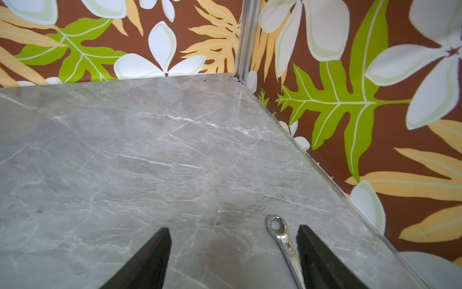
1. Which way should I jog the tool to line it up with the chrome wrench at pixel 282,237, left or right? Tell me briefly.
For alignment with the chrome wrench at pixel 282,237, the direction of travel is right.
